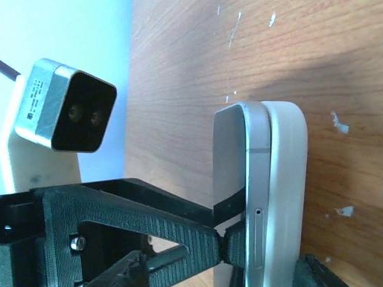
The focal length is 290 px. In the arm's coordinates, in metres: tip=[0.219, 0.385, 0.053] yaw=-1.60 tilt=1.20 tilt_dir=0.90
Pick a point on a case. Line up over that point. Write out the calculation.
Case: at (287, 181)
Where the gripper would land: (247, 261)
Offset right in the picture: about 0.014 m
Offset up in the picture: about 0.026 m
Picture right, in the arm's axes = (cos(yaw), sin(yaw)) = (cos(-1.60), sin(-1.60)) = (-0.029, -1.000)
Picture up, in the arm's axes = (-sin(yaw), cos(yaw)) = (1.000, -0.029)
Move = offset right * picture right + offset up * picture up = 0.014 * (-0.029, -1.000) + 0.026 * (1.000, -0.029) = (0.026, -0.015) m
Goal = tip + move = (0.219, 0.385) + (0.026, -0.015) = (0.245, 0.370) m
Length of the move = sqrt(0.026^2 + (-0.015)^2) = 0.030 m
Lined up to begin with (within 0.02 m)? 0.030 >= 0.02, so no
